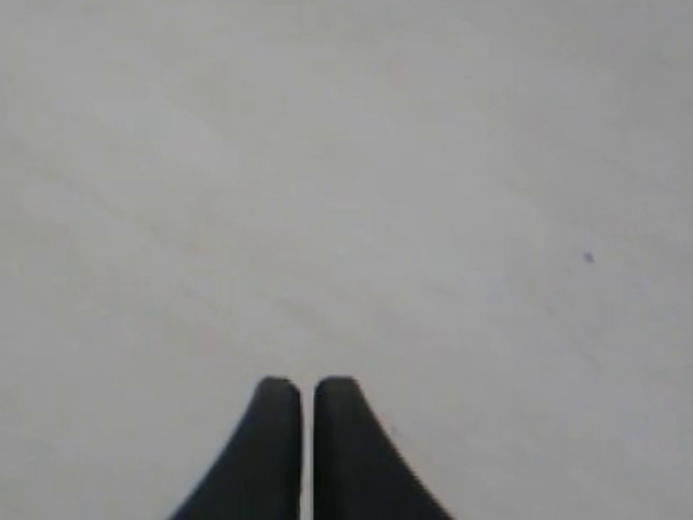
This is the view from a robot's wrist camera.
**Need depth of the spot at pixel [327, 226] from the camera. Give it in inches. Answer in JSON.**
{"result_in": 15.1}

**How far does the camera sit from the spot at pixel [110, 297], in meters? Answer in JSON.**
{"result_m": 0.356}

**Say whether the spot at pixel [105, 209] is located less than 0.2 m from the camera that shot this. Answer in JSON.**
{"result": false}

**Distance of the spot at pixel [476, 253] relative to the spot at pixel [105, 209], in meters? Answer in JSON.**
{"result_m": 0.170}

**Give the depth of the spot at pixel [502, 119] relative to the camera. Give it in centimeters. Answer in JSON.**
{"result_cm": 41.9}

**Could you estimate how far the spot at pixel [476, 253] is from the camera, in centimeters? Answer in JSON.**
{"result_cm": 38.6}

